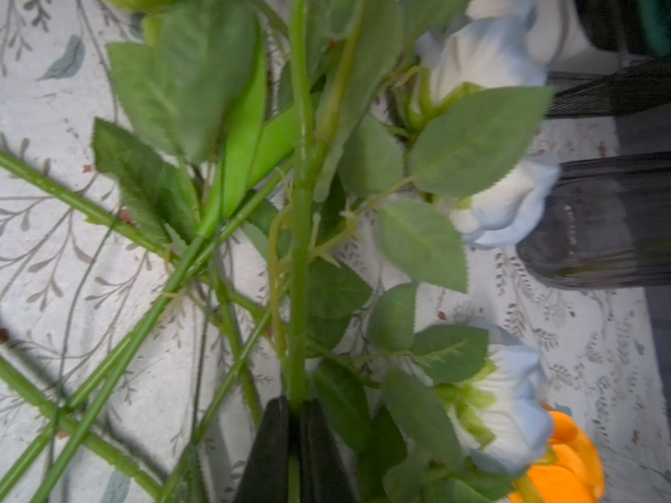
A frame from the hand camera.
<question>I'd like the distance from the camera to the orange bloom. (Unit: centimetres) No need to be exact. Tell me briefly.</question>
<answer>About 20 centimetres from the camera.</answer>
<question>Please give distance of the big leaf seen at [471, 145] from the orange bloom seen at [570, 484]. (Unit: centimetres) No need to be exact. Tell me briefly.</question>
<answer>Around 21 centimetres.</answer>
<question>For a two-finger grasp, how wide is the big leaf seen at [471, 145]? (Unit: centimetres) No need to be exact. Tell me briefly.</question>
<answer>Close to 4 centimetres.</answer>
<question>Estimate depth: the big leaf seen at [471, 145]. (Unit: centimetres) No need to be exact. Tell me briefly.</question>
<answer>It's about 14 centimetres away.</answer>
